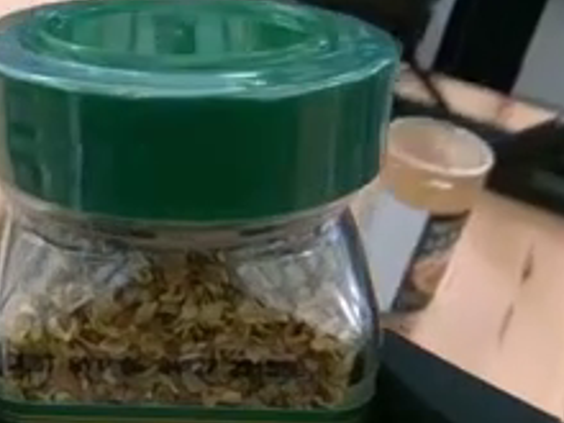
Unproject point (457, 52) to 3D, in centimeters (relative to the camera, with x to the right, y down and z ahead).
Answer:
(21.0, -19.9, 112.7)

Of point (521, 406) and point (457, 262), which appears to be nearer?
point (521, 406)

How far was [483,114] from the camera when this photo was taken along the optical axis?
0.814 m

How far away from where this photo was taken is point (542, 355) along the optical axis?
0.543 meters

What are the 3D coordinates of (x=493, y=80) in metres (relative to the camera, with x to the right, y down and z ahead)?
(0.252, -0.162, 1.127)

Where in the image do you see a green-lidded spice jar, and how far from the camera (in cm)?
(180, 239), 7.5 cm

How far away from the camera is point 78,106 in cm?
6.9

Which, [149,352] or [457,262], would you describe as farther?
[457,262]

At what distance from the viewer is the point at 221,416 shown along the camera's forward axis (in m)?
0.081

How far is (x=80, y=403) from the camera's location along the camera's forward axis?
0.078 m

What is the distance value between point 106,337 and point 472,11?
1074mm

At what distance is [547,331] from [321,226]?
51.2 cm

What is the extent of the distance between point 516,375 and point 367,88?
0.472m

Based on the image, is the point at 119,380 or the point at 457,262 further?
the point at 457,262

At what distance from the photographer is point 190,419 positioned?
8.0 cm

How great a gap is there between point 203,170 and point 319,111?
0.036 ft

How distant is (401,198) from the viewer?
1.534 ft

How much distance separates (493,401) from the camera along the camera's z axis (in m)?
0.085
